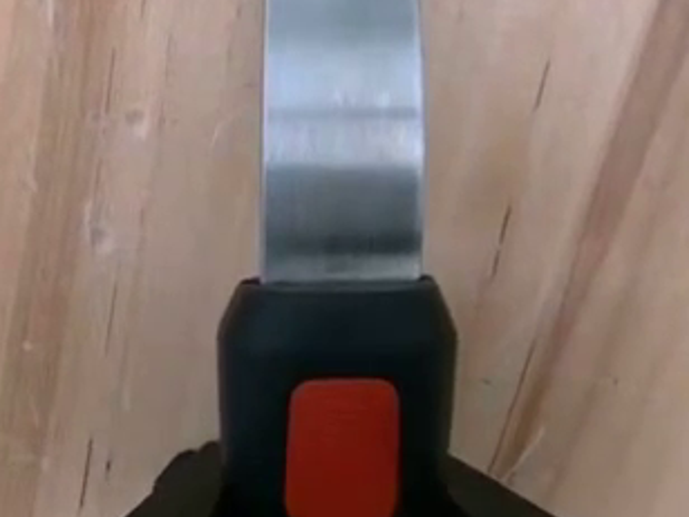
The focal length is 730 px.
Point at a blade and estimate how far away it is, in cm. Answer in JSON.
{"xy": [343, 222], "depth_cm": 7.9}
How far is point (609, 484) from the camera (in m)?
0.107
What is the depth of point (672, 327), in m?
0.102
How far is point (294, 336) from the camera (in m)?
0.076
